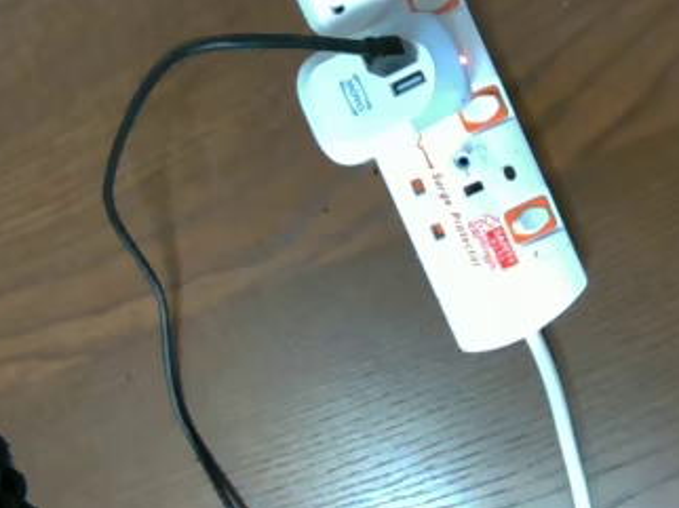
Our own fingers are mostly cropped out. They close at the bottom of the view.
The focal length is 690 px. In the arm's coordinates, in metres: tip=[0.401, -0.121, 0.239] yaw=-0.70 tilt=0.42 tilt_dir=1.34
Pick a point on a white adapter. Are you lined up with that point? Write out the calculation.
White adapter: pixel (363, 100)
Spot straight below the gripper: (444, 290)
Error right in the image ≈ -0.032 m
Error up in the image ≈ 0.082 m
Image right, in the arm's axes = (cos(yaw), sin(yaw)) = (cos(-0.70), sin(-0.70)) = (0.765, -0.644)
Image up, in the arm's axes = (-sin(yaw), cos(yaw)) = (0.644, 0.765)
Move = error right × image right + error up × image up = -0.032 × (0.765, -0.644) + 0.082 × (0.644, 0.765) = (0.028, 0.083) m
Target = tip + move = (0.401, -0.121) + (0.028, 0.083) = (0.429, -0.038) m
Length of the move = √(0.028² + 0.083²) = 0.088 m
Lined up (within 0.02 m)? 0.088 ≥ 0.02, so no
